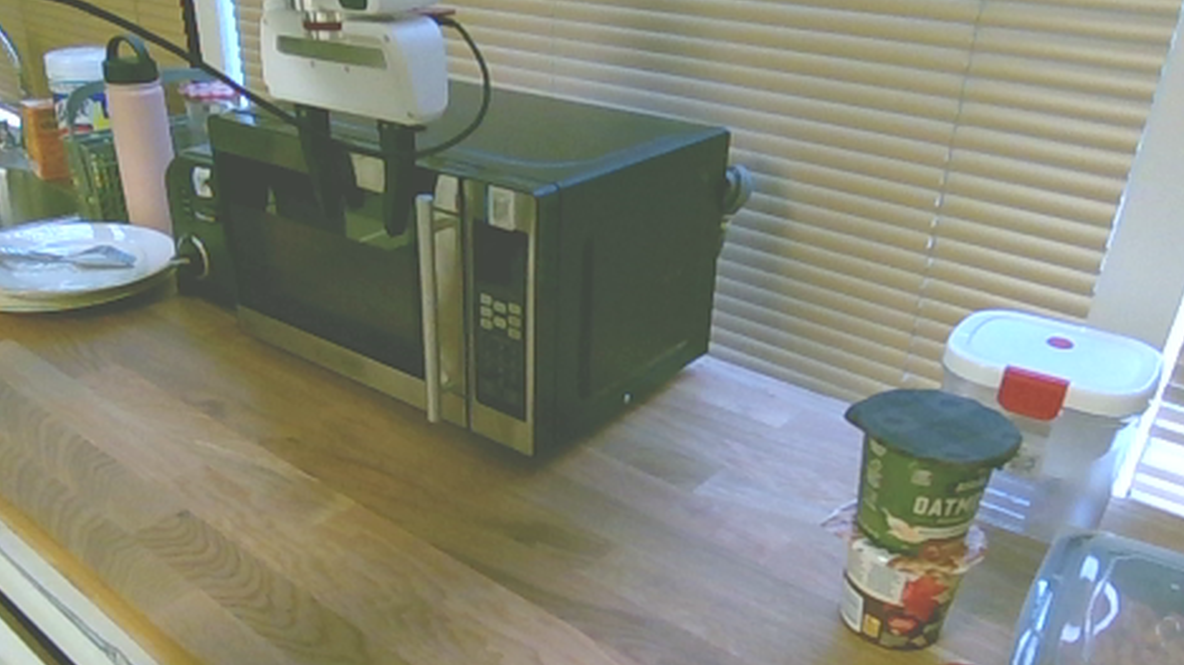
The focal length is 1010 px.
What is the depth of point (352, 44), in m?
0.769
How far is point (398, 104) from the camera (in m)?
0.755
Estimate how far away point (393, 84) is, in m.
0.751
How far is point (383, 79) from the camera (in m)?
0.757
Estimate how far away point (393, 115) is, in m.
0.765
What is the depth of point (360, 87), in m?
0.778
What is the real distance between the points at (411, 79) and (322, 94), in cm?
11.6
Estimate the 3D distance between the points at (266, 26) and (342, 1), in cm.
13.1
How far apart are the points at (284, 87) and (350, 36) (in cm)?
10.8
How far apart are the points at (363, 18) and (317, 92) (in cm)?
10.2
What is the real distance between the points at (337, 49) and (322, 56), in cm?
1.9
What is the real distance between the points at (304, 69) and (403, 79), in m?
0.127
